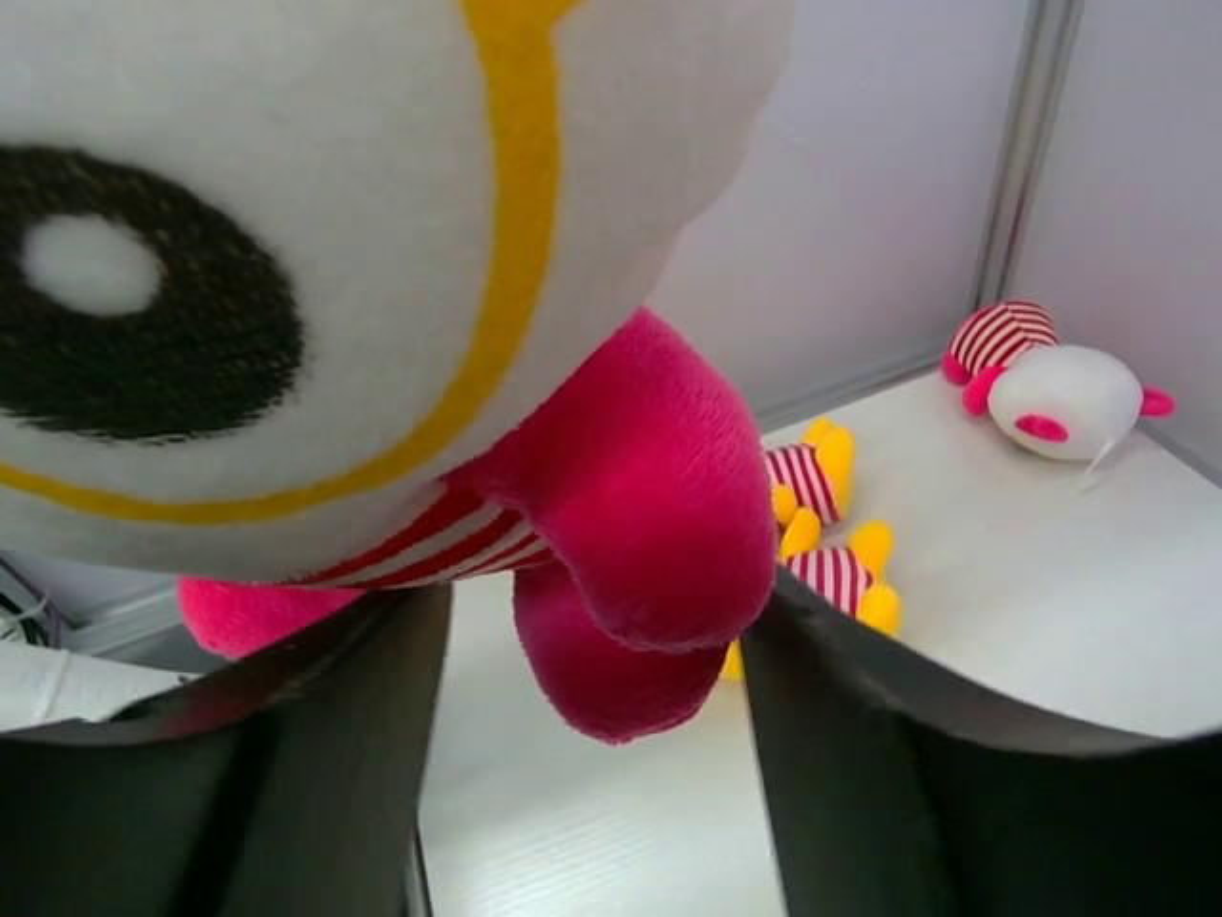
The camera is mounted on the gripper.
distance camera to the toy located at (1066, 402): 61.5 centimeters
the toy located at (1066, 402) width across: 9.7 centimeters
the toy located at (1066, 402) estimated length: 17.5 centimeters
